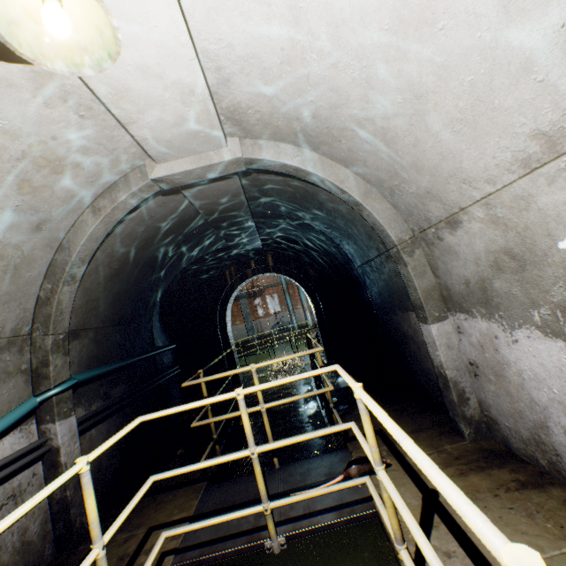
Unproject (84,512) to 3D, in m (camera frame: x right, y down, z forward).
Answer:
(-2.14, 2.48, 3.06)

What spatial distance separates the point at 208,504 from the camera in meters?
3.07

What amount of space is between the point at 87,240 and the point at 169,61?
7.01 feet

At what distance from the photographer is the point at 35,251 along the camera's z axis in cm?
292

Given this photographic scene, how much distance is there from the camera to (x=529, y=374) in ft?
7.23

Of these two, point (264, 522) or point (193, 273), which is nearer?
point (264, 522)

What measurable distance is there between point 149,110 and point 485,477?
14.0ft

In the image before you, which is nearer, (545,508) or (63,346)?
(545,508)

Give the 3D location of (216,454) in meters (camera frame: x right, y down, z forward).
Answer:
(-0.99, 2.53, 4.19)

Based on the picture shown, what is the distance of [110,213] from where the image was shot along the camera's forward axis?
127 inches

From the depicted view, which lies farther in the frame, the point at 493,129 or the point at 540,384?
the point at 540,384

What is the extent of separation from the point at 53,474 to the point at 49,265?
7.21 ft

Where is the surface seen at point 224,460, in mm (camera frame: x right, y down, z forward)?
(-500, 1506, 2404)

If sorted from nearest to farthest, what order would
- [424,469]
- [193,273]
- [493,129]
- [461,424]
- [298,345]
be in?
[424,469], [493,129], [461,424], [193,273], [298,345]

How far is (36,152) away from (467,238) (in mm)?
3685

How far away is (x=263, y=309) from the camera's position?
25.0 meters

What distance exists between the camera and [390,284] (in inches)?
171

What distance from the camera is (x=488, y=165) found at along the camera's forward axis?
6.16ft

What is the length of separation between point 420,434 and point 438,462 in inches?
22.4

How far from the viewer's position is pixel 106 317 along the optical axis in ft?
14.3

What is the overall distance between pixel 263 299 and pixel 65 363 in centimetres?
2187

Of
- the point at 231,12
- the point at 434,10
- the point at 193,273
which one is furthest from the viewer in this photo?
the point at 193,273

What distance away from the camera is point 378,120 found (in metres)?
2.32
